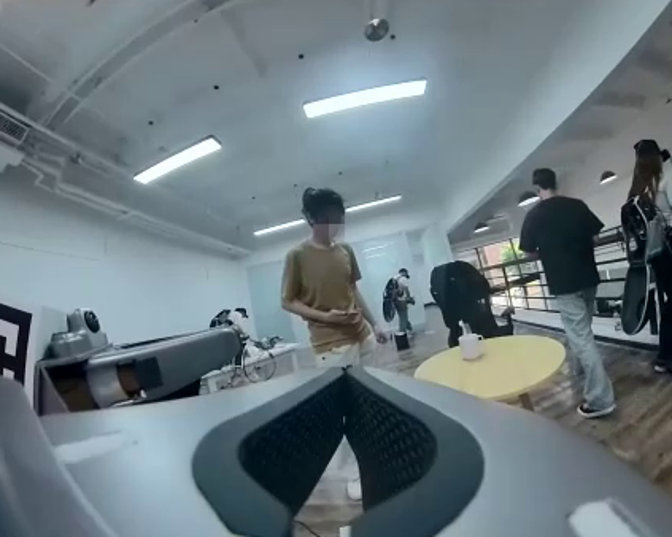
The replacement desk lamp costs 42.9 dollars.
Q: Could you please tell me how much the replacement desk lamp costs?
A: 42.9 dollars
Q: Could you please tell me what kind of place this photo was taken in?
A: It was taken in an indoor room with white walls and ceiling lights.
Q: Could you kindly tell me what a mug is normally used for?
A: A mug is normally used for drinking beverages such as coffee or tea.
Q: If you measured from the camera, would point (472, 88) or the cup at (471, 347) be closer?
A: the cup at (471, 347)
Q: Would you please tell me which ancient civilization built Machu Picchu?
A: The Inca
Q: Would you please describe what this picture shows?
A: Seen from behind a dark gripper, a person in a brownish T-shirt stands in a bright room with a round yellow table, while several other people stand further away.
